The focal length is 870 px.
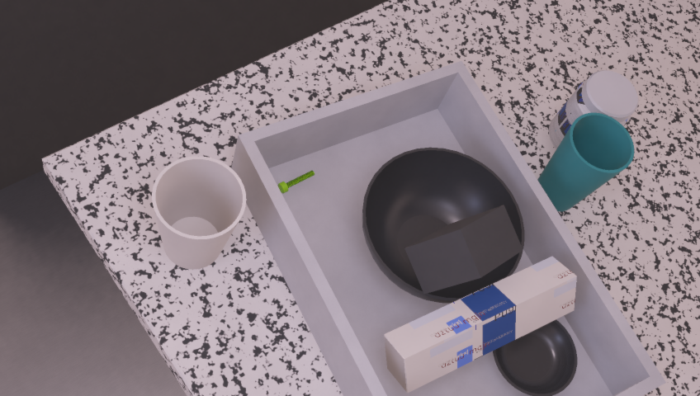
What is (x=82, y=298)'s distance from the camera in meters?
1.524

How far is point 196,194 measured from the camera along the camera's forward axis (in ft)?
2.707

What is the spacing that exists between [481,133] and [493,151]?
0.93 inches

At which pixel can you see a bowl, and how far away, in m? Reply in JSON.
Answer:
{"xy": [539, 360], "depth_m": 0.865}

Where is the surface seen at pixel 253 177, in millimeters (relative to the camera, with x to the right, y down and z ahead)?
(-91, -19, 829)

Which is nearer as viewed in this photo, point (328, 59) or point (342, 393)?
point (342, 393)

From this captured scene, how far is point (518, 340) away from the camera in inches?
34.25

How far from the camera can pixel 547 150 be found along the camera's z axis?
992mm

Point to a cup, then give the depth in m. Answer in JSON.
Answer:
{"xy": [197, 209], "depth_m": 0.846}

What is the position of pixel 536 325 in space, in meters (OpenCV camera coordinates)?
(0.176, 0.120, 0.823)

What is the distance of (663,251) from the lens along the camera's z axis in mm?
965

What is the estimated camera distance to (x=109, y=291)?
5.052 ft

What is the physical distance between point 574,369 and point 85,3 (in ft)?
2.888

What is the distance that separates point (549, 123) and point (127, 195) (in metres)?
0.482

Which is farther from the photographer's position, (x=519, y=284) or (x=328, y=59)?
(x=328, y=59)

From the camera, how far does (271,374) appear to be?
807 mm

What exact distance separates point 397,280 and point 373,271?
66 millimetres

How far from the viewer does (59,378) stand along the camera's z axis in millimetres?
1456

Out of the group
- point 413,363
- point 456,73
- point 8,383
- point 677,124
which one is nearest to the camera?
point 413,363
